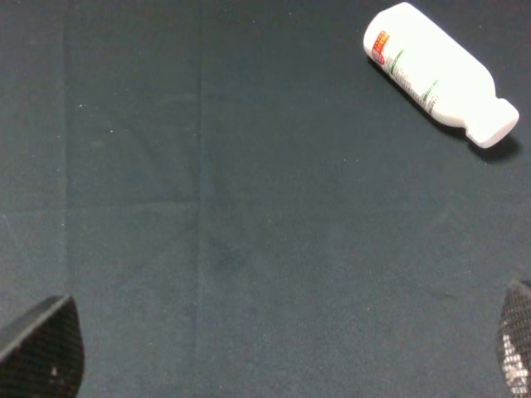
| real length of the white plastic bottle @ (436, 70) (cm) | 15.4 |
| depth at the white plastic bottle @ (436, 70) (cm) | 43.1 |
